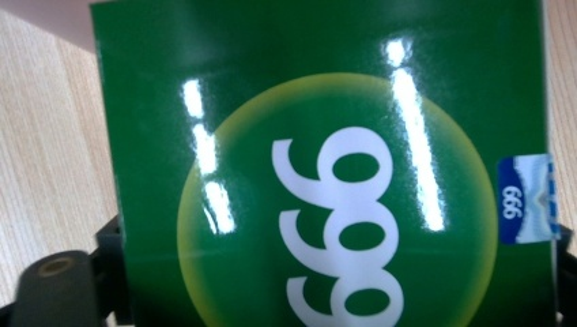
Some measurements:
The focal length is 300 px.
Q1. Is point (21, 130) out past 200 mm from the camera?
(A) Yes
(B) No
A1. (B) No

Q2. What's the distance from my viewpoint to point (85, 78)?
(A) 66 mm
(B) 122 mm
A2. (B) 122 mm

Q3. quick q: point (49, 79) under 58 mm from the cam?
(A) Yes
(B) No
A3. (B) No

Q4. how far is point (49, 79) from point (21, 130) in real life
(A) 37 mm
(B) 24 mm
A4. (B) 24 mm

